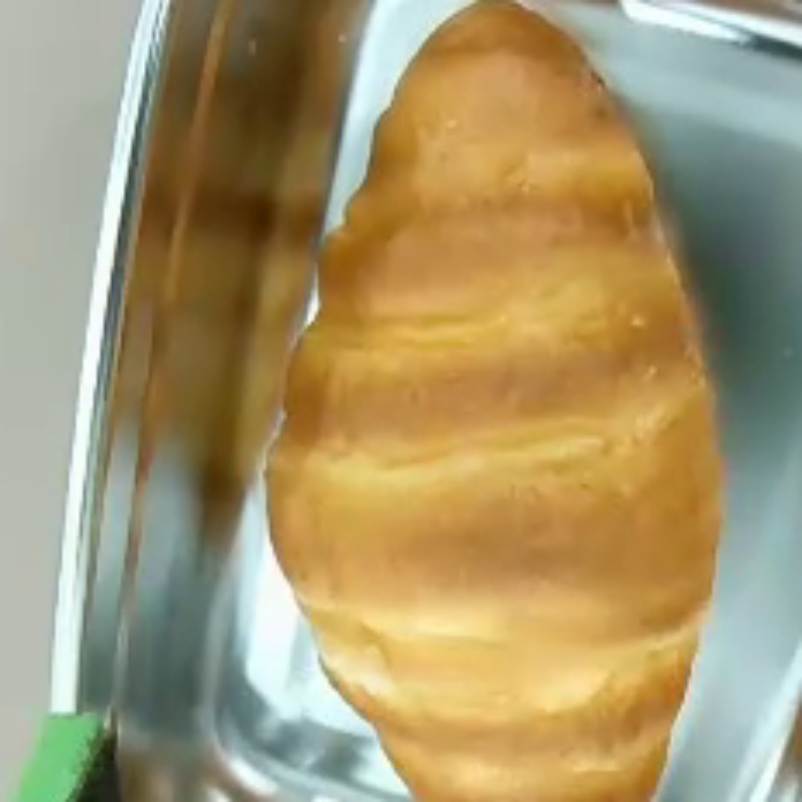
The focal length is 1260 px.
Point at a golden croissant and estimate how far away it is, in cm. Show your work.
Pixel: (499, 423)
Edges: (284, 391), (719, 490)
Size in the image = sqrt((719 - 284)^2 + (490 - 391)^2) = 446 px
True size: about 6.4 cm
Depth = focal length * true size / size in the image = 1260 * 6.4 / 446 = 18.1 cm
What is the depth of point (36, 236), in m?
0.213
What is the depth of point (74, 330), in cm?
21.7
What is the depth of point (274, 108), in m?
0.182
